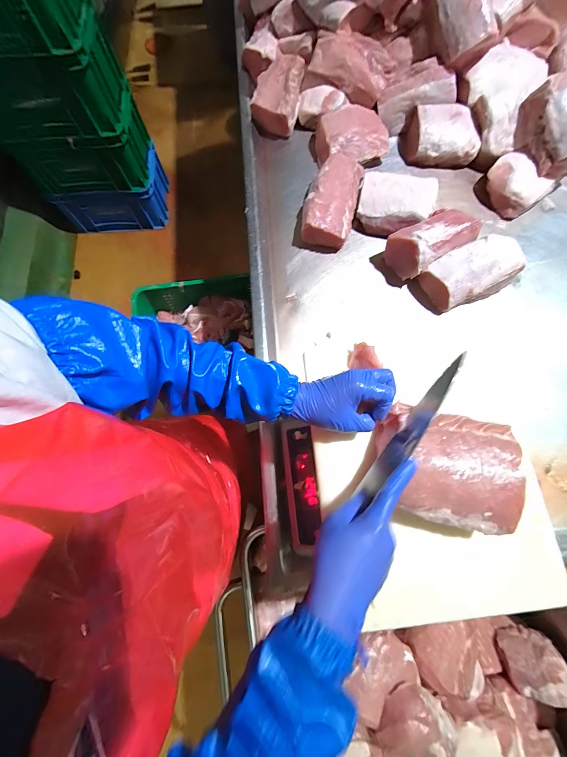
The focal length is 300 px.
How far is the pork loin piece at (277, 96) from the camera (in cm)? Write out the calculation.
Edge pixels: (287, 54), (272, 136)
Actual size ≈ 20.2 cm
Size in pixels = √((287 - 272)² + (136 - 54)²) = 83 px
Depth = focal length · actual size / size in pixels = 300 · 20.2 / 83 = 73.0 cm
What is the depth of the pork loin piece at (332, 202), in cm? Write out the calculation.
Edge pixels: (343, 153), (319, 248)
Actual size ≈ 21.7 cm
Size in pixels = √((343 - 319)² + (248 - 153)²) = 98 px
Depth = focal length · actual size / size in pixels = 300 · 21.7 / 98 = 66.4 cm
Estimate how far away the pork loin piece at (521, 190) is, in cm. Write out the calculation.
Edge pixels: (490, 206), (535, 166)
Actual size ≈ 13.3 cm
Size in pixels = √((535 - 490)² + (206 - 166)²) = 60 px
Depth = focal length · actual size / size in pixels = 300 · 13.3 / 60 = 66.5 cm
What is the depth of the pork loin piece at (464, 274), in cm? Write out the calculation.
Edge pixels: (424, 296), (522, 249)
Actual size ≈ 22.1 cm
Size in pixels = √((522 - 424)² + (296 - 249)²) = 109 px
Depth = focal length · actual size / size in pixels = 300 · 22.1 / 109 = 60.8 cm
